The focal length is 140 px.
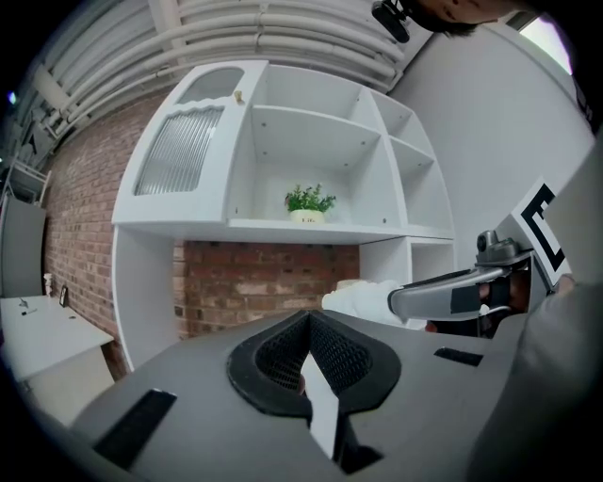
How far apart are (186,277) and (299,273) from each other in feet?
1.490

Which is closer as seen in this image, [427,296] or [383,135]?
[427,296]

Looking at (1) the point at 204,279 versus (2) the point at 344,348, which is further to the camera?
(1) the point at 204,279

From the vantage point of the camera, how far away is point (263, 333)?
66 mm

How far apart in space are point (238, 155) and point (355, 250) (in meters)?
0.554

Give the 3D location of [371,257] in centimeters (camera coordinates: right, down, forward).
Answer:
(22.2, 6.3, 45.6)

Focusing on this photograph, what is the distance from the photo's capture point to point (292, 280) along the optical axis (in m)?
0.541

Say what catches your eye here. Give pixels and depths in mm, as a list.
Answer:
- pack (362, 299): 142 mm

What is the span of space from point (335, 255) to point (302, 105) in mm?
698

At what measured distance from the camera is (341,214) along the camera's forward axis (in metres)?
0.551

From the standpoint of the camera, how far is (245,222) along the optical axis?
24.1 cm

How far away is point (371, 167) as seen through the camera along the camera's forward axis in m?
0.422

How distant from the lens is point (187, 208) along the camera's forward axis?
0.204m

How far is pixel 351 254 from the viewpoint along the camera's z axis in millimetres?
605

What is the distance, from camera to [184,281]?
45.1cm

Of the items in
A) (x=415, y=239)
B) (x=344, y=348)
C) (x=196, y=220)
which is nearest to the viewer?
(x=344, y=348)

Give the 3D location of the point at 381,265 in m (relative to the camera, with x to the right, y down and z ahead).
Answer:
(0.232, 0.084, 0.408)

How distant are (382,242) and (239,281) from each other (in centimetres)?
51.3
